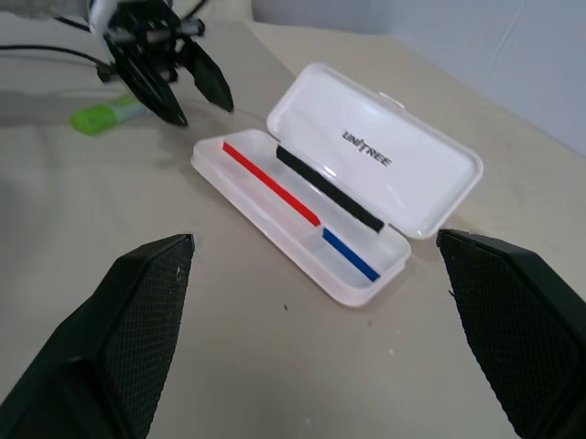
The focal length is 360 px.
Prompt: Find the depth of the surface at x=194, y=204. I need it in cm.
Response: 30.1 centimetres from the camera.

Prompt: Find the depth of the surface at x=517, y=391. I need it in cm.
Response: 6.8 centimetres from the camera.

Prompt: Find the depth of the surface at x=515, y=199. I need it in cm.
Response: 45.3 centimetres from the camera.

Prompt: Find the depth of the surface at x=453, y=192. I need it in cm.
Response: 30.8 centimetres from the camera.

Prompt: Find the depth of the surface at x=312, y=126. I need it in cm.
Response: 36.4 centimetres from the camera.

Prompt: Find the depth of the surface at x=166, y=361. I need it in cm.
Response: 7.9 centimetres from the camera.

